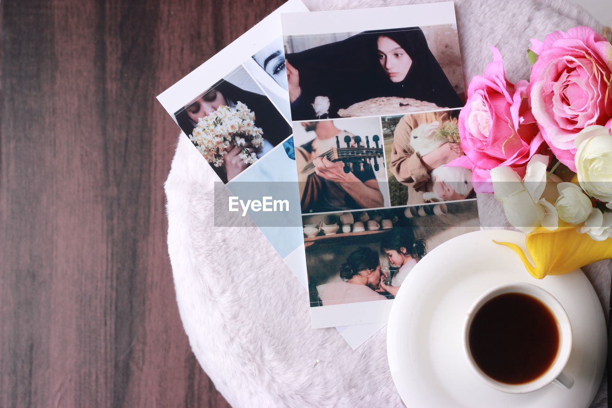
> Which one is more in the foreground, the printed photograph at (375, 73) or the white coffee cup at (561, 351)?
white coffee cup
> What's the actual width across the white coffee cup at (561, 351) (cm)? Digits only.
7.3
> need width of the white saucer at (443, 320)
Answer in cm. Digits only.
14.3
